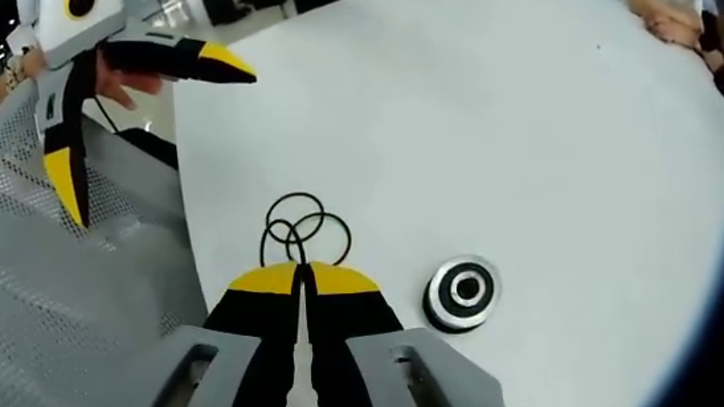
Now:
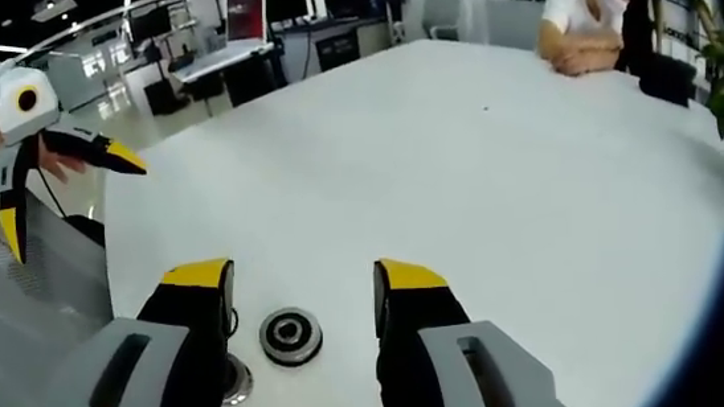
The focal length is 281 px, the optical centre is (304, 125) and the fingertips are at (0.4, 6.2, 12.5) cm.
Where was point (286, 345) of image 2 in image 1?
[465, 308]
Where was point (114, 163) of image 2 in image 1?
[208, 71]
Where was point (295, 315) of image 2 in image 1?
[478, 266]
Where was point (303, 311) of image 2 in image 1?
[484, 262]
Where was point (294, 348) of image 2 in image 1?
[473, 309]
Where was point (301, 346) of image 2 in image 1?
[481, 308]
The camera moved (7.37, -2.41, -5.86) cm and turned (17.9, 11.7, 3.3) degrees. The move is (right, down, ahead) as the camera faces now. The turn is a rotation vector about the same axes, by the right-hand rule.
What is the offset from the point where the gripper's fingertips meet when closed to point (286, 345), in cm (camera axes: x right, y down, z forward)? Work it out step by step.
Same point in image 1: (465, 308)
Lens distortion: too large to triangulate
Estimated depth ≈ 13.9 cm
Right of the camera ≈ -1.2 cm
Down from the camera ≈ 14.2 cm
Offset = (right, down, depth) − fingertips = (-1.2, 14.2, 13.9) − (0.4, 6.2, 12.5) = (-1.6, 8.0, 1.4) cm
Between the fingers? no
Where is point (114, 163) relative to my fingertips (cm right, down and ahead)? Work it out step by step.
Same point in image 1: (208, 71)
Lens distortion: too large to triangulate
Estimated depth ≈ 23.1 cm
Right of the camera ≈ -18.9 cm
Down from the camera ≈ 3.8 cm
Offset = (right, down, depth) − fingertips = (-18.9, 3.8, 23.1) − (0.4, 6.2, 12.5) = (-19.3, -2.4, 10.6) cm
Between the fingers? no
